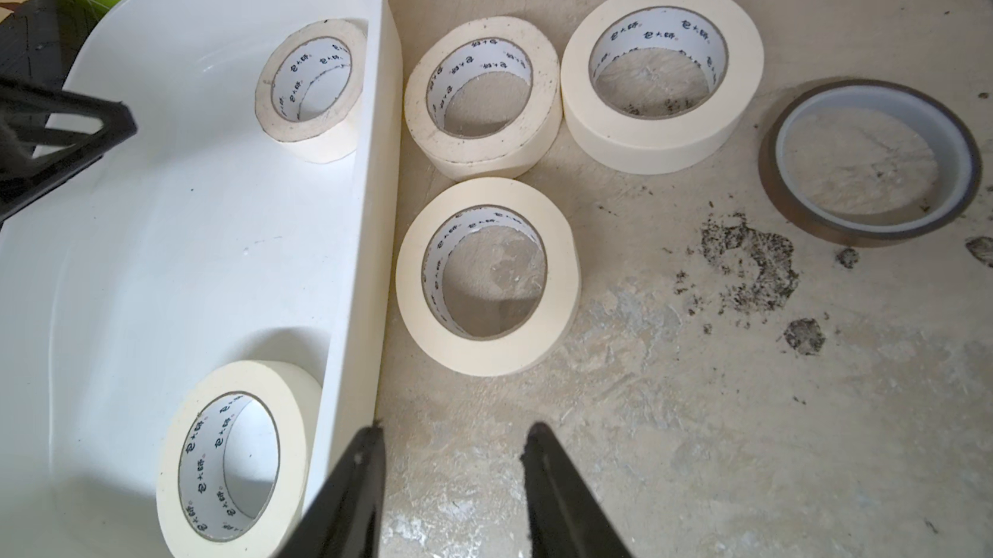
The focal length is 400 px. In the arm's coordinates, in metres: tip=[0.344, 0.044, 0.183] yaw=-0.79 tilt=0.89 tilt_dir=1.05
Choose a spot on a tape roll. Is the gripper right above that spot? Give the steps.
Tape roll: pixel (687, 20)
Spot straight below the gripper: (538, 416)
Gap right in the image ~ 0.119 m
Gap up in the image ~ 0.228 m
Image right, in the arm's axes = (cos(yaw), sin(yaw)) = (cos(-0.79), sin(-0.79)) = (0.704, -0.710)
Image up, in the arm's axes = (-sin(yaw), cos(yaw)) = (0.710, 0.704)
Move = gap right * image right + gap up * image up = 0.119 * (0.704, -0.710) + 0.228 * (0.710, 0.704) = (0.246, 0.076) m
New position = tip + move = (0.344, 0.044) + (0.246, 0.076) = (0.590, 0.120) m
Length of the move = sqrt(0.246**2 + 0.076**2) = 0.257 m
Lined up (within 0.02 m)? 0.257 >= 0.02, so no
